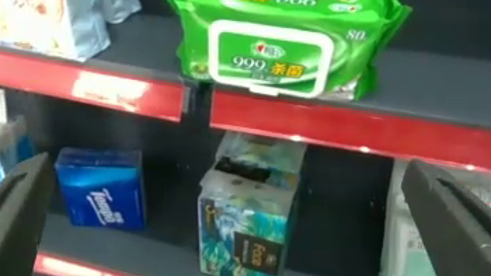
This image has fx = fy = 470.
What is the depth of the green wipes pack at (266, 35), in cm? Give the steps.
True size ≈ 18.4 cm
Edges: (184, 30), (384, 44)
Size in the image = sqrt((384 - 184)^2 + (44 - 30)^2) = 200 px
Depth = focal length * true size / size in the image = 470 * 18.4 / 200 = 43.2 cm
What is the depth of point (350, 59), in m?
0.423
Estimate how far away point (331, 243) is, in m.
0.842
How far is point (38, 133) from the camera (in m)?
1.044
